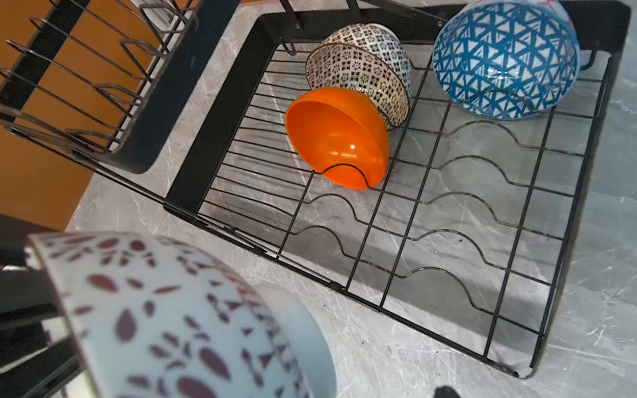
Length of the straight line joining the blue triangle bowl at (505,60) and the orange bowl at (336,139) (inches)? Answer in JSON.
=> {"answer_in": 7.1}
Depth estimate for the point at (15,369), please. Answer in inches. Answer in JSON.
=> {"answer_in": 4.5}
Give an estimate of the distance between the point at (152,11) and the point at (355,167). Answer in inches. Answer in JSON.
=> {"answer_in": 26.1}
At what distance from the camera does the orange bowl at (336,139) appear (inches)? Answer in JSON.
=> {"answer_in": 14.4}
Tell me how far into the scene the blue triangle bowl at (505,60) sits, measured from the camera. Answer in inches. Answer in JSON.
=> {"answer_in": 13.1}
